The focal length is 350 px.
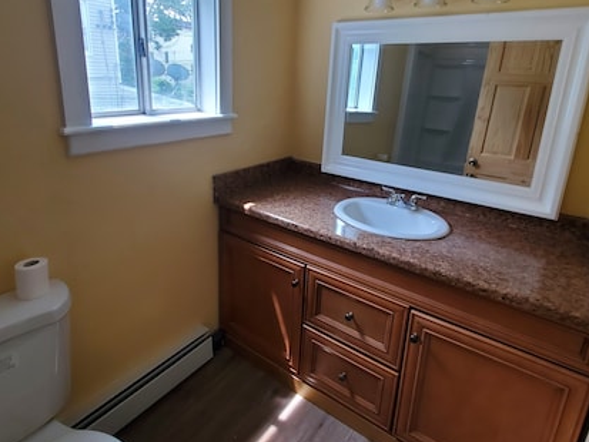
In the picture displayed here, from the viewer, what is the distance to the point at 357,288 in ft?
4.45

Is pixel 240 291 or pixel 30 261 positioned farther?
pixel 240 291

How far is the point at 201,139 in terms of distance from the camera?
1501 mm

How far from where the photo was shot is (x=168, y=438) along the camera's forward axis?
5.04 ft

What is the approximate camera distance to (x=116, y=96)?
127 centimetres

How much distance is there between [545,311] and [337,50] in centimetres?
135

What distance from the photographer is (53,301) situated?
3.54ft

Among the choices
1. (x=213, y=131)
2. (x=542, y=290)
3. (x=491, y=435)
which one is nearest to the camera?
(x=542, y=290)

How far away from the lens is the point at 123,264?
1405mm

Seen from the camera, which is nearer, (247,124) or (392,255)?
(392,255)

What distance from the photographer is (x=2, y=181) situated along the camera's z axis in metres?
1.01

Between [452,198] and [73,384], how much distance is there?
167 centimetres

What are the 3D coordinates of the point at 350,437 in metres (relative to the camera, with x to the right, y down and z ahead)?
(0.23, 0.86, 1.57)

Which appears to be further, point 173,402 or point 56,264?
point 173,402

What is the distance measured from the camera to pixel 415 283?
1217 mm

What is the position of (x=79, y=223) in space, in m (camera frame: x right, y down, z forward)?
(-0.73, 0.00, 1.22)

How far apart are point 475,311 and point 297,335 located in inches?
29.9

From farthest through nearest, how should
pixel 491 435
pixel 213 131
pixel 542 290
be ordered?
pixel 213 131 → pixel 491 435 → pixel 542 290

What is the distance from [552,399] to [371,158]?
3.59ft

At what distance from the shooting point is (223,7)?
1374 mm

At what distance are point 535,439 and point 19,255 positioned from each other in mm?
1656

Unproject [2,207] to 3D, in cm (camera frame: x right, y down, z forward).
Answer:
(-85, -5, 103)

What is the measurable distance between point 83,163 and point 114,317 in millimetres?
633
